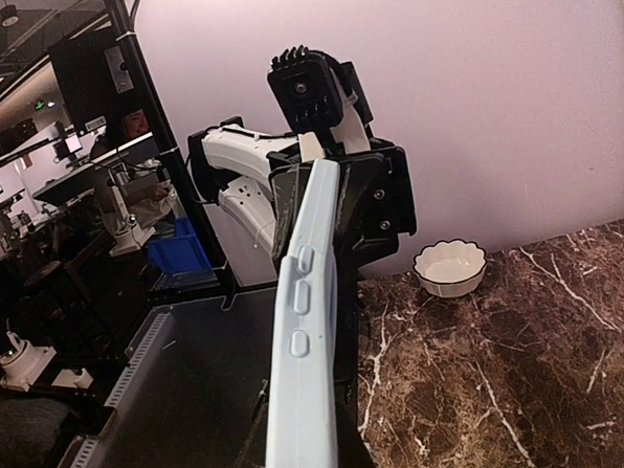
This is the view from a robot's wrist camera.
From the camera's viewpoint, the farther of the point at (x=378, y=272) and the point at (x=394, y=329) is the point at (x=378, y=272).
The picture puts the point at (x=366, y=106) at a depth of 0.302 metres.
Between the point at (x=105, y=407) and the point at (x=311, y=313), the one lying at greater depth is the point at (x=105, y=407).
